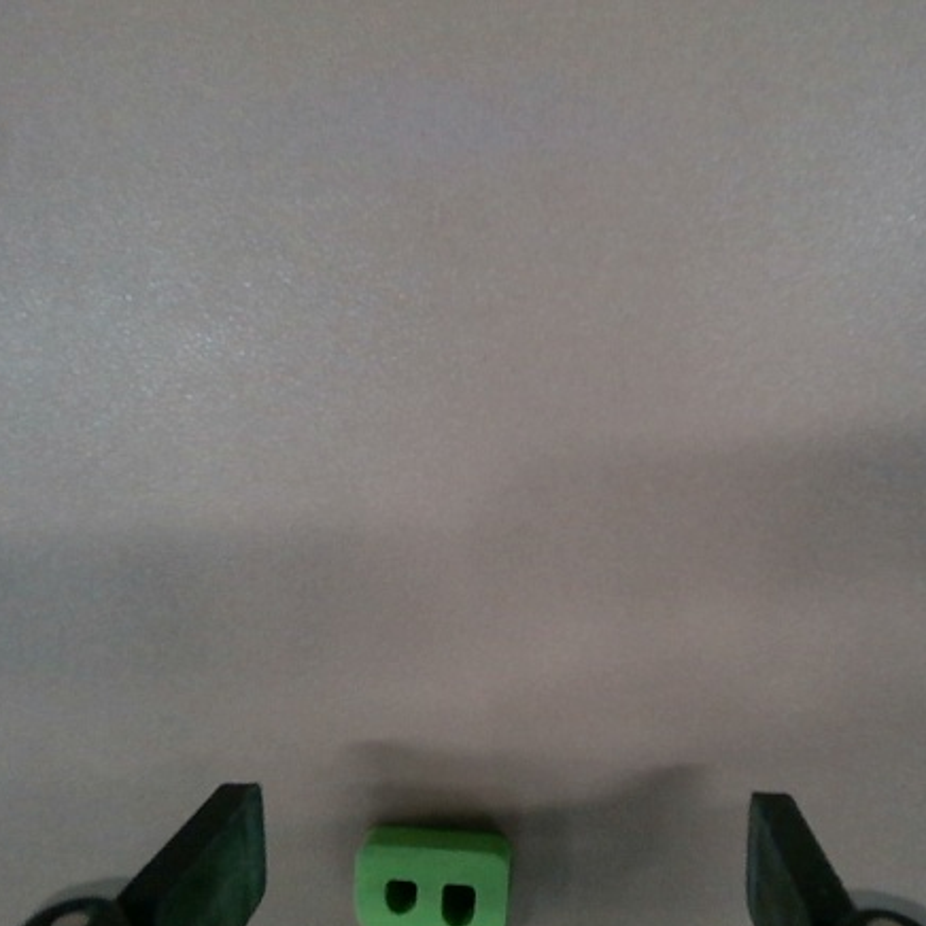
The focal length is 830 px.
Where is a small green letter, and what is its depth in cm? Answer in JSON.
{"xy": [432, 886], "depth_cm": 16.0}
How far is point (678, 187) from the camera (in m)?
0.152
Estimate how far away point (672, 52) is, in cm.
14.9
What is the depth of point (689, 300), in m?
0.154
